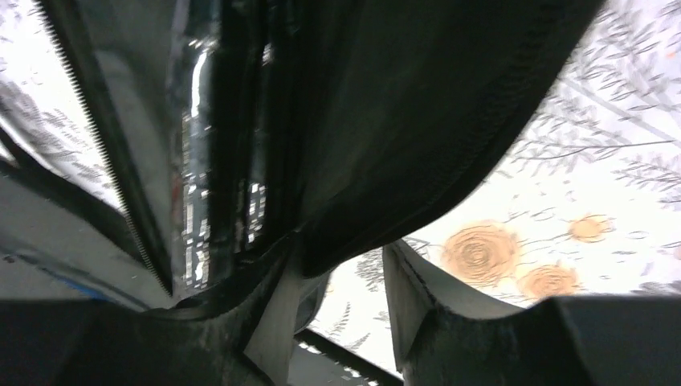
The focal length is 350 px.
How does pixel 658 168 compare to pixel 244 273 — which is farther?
pixel 658 168

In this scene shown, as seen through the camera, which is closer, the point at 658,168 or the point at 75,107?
the point at 658,168

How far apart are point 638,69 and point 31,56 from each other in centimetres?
29.4

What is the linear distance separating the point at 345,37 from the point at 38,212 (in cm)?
23.2

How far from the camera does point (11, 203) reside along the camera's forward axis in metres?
0.228

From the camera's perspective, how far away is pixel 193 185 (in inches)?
4.78

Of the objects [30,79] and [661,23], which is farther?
[30,79]

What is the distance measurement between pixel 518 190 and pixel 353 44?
0.106 meters

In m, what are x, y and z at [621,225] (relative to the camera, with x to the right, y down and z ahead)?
(0.138, 0.014, 0.170)

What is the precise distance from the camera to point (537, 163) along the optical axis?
16.5 centimetres

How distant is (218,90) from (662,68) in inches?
6.89

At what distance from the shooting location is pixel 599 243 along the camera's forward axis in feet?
0.577

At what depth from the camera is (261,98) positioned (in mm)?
129

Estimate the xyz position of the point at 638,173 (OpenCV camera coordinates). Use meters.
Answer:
(0.136, -0.011, 0.159)

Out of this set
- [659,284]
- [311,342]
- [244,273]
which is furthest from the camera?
[311,342]

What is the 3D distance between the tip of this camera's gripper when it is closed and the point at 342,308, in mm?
88

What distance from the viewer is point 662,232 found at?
0.169 m

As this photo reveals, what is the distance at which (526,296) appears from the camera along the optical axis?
0.641 feet

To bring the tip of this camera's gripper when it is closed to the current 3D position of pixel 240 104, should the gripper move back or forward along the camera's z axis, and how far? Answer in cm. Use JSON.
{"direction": "back", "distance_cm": 2.8}

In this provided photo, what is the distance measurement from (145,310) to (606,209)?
29.5 centimetres

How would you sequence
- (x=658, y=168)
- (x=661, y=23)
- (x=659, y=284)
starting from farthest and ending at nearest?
(x=659, y=284), (x=658, y=168), (x=661, y=23)

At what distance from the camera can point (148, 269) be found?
23.4cm

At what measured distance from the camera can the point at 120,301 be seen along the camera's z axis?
0.822 ft

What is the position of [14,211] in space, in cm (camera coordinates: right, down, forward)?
(-22.1, 1.0, 23.1)

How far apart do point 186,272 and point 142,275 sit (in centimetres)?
12.5

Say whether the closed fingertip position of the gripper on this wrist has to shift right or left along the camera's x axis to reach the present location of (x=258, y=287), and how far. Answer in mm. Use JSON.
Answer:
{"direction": "left", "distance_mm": 20}

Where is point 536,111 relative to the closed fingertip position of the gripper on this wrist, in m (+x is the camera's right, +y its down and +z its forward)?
(0.087, -0.056, 0.004)
